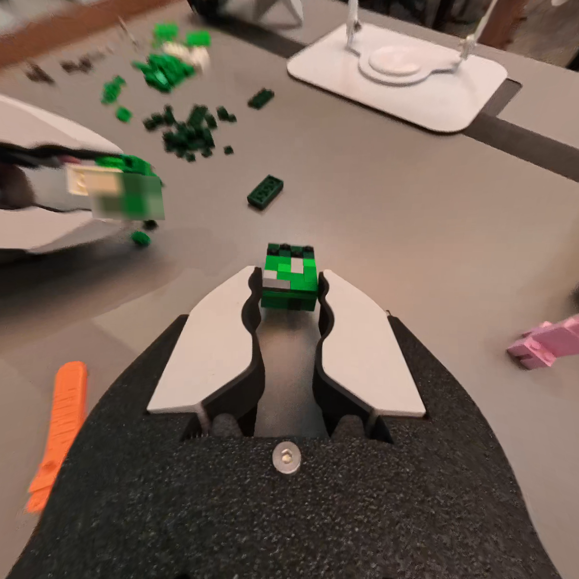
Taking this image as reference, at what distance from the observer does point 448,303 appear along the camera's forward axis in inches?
6.57

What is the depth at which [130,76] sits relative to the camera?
0.306 m

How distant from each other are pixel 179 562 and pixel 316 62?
16.64 inches

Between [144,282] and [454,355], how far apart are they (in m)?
0.218

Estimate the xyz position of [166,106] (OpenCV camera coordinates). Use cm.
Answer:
(-13.7, -20.4, 27.0)

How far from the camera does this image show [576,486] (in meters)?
0.121

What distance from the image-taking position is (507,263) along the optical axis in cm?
17.9

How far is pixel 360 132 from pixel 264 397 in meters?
0.263

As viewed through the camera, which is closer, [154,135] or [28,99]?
[154,135]

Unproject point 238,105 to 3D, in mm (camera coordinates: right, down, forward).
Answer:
(-58, -208, 275)

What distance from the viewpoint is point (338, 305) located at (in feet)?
0.323

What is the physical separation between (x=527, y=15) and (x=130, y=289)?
335.1 cm

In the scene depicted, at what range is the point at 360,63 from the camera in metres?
0.290

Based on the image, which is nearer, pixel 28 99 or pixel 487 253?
pixel 487 253

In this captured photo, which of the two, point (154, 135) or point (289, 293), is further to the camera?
point (154, 135)

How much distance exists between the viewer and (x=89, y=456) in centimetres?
5.2

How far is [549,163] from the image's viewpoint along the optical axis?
22.3 cm

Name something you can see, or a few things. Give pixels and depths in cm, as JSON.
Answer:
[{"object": "orange brick separator", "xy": [59, 432], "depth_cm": 13.4}, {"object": "dark green brick", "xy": [265, 191], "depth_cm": 20.8}]
